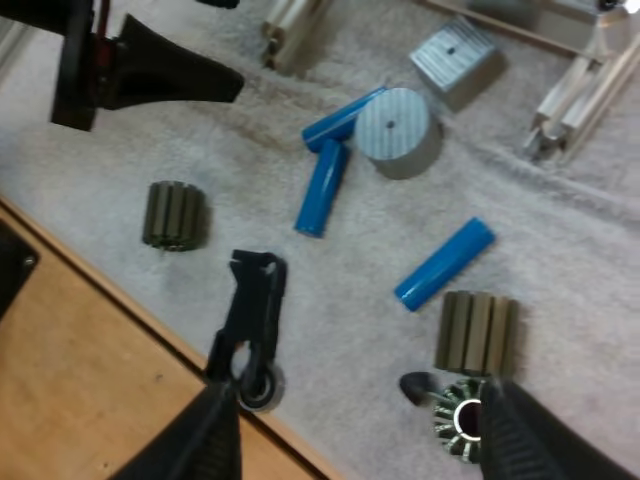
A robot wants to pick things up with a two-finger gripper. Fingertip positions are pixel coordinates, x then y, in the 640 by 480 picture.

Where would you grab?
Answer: [[340, 144], [470, 136]]

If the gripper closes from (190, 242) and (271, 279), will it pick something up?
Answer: No

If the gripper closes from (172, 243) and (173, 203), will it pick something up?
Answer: No

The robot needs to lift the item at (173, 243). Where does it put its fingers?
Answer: [[176, 278], [187, 168]]

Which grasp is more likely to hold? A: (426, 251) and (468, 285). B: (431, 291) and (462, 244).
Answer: A

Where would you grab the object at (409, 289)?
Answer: [[425, 245], [469, 291]]

